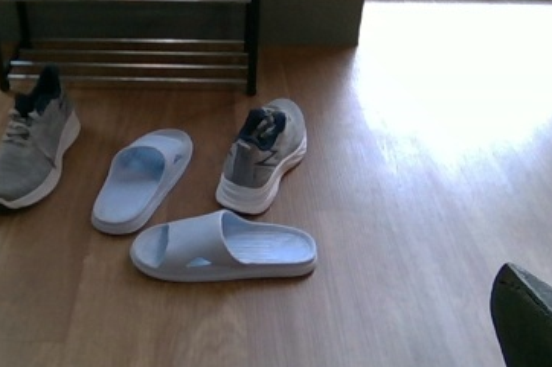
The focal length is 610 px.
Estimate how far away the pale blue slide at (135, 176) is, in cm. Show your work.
Actual size ≈ 10.7 cm
Edge pixels: (113, 160), (166, 199)
Apparent size = √((166 − 113)² + (199 − 160)²) = 66 px
Distance from the camera = focal length × actual size ÷ apparent size = 610 × 10.7 ÷ 66 = 98.9 cm
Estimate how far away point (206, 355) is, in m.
0.702
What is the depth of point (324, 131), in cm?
109.4
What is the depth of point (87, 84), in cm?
124.2
